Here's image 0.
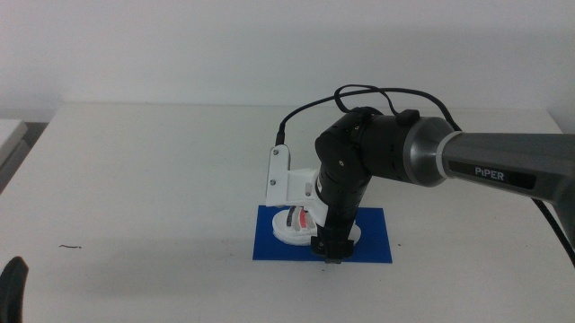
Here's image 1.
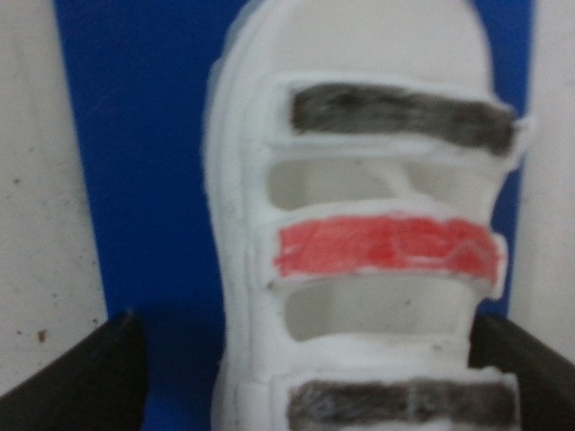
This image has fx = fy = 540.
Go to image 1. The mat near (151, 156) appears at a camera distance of 4.4 inches.
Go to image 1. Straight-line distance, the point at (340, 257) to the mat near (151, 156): 1.8 inches.
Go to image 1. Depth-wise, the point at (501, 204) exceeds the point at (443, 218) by 1.4 inches.
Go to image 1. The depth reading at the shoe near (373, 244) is 3.7 inches.
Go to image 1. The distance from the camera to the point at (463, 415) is 3.5 inches.
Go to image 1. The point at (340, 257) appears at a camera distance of 3.7 inches.
